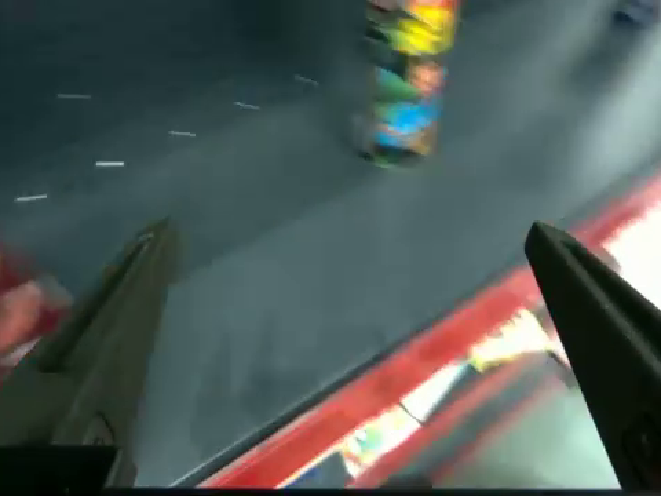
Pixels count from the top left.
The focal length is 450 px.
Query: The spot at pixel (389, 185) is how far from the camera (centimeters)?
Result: 41.0 centimeters
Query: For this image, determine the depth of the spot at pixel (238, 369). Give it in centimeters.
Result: 30.5 centimeters
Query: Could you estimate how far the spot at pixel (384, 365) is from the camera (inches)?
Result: 12.1 inches
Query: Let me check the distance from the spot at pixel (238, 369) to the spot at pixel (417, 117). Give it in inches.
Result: 9.6 inches
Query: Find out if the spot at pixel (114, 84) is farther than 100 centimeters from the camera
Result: nope
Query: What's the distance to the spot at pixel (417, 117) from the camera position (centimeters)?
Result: 37.7 centimeters
